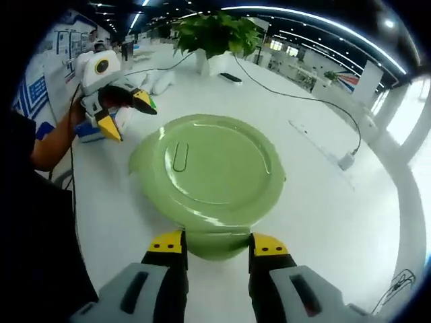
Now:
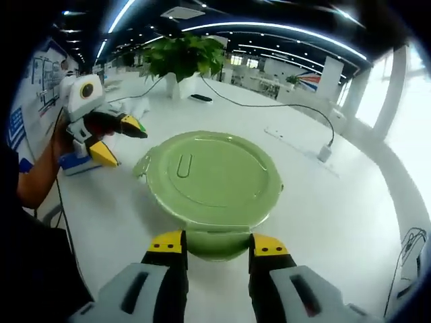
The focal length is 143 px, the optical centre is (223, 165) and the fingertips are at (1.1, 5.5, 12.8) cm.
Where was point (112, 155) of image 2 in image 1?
[117, 130]
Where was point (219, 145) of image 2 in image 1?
[223, 133]
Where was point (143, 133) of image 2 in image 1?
[153, 110]
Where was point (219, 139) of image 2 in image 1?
[226, 126]
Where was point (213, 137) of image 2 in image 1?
[221, 123]
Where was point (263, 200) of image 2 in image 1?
[263, 199]
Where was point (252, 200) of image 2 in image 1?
[251, 198]
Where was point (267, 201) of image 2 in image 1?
[267, 200]
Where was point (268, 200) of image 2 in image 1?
[269, 198]
